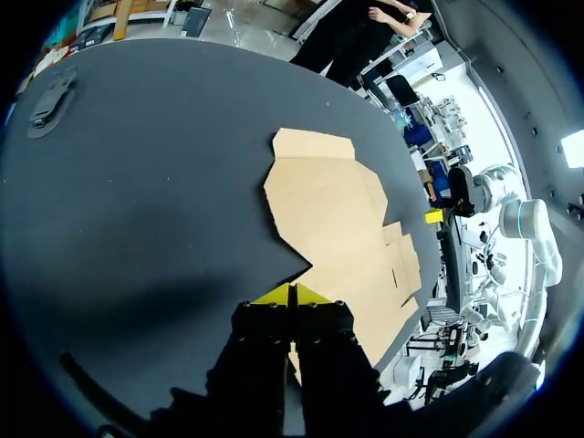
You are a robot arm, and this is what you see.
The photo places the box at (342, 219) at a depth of 270 millimeters.
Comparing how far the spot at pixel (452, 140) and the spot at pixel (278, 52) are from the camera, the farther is the spot at pixel (452, 140).
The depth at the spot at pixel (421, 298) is 398 millimeters.
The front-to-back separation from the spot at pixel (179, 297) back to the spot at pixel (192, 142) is 43 millimeters.
